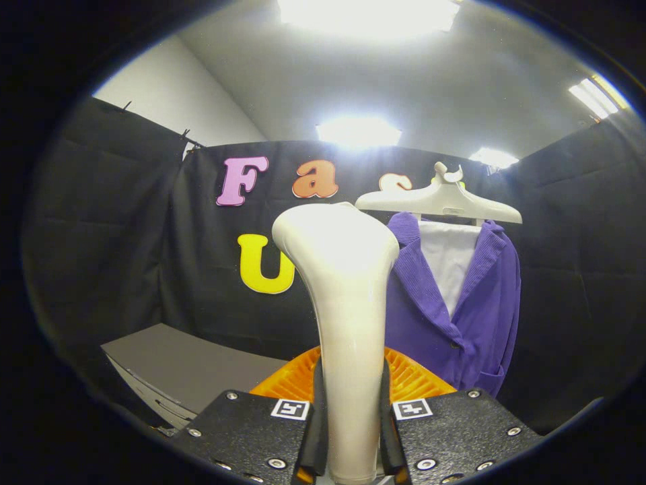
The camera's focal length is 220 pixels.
### How far is the cream-white garment steamer near (346, 296) away from the purple jacket near (467, 303)?
1: 32.6 centimeters
2: 59.4 centimeters
3: 108.4 centimeters
1

### How far into the scene is point (268, 375), counting from the camera?
1: 42.5 centimeters
2: 66.5 centimeters
1

### Give me the range from the camera to the purple jacket near (467, 303).
1: 31.3 centimeters
2: 55.8 centimeters
1

### The cream-white garment steamer near (346, 296) further away than point (363, 106)?
1: No
2: Yes
1

### Where along the depth axis is point (500, 131), counting from the camera?
1: 102.7 centimeters
2: 160.9 centimeters
3: 65.5 centimeters
2

### How do point (245, 378) and point (490, 277) compare, which is closer to the camera?
1: point (245, 378)
2: point (490, 277)
2

